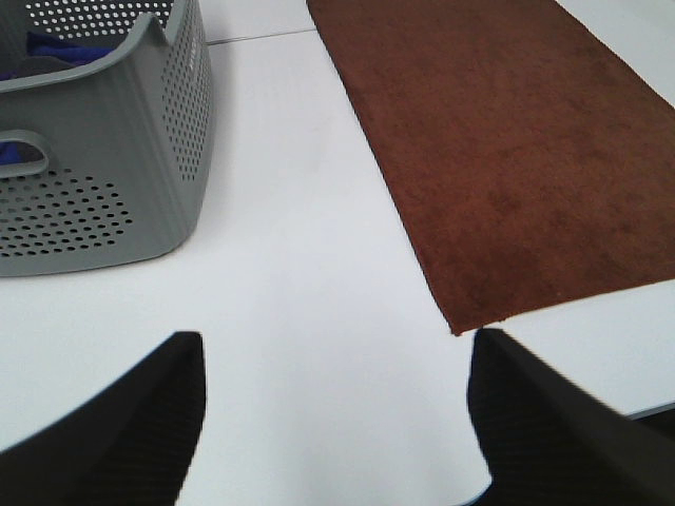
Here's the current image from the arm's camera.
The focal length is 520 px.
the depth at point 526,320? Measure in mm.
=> 403
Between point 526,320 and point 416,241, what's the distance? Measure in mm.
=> 110
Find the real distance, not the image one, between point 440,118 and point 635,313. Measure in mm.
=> 272
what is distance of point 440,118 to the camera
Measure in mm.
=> 566
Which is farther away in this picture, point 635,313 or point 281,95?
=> point 281,95
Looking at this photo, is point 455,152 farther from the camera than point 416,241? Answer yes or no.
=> yes
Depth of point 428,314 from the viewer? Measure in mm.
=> 409
